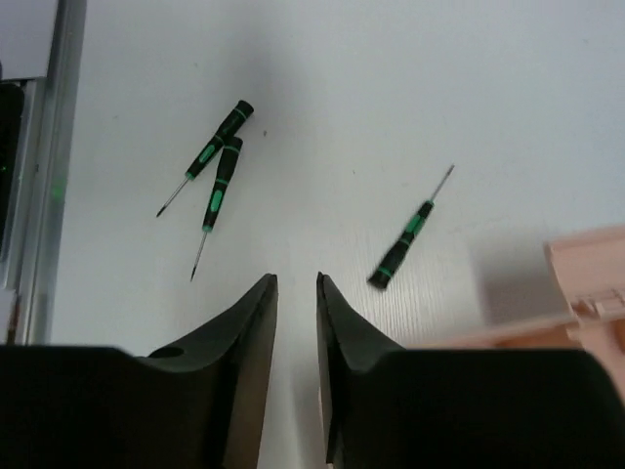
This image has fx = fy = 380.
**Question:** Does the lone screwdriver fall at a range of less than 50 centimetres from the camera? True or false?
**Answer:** true

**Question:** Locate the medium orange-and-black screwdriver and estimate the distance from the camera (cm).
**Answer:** not in this picture

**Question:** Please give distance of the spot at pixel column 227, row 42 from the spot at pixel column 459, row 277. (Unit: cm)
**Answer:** 35.9 centimetres

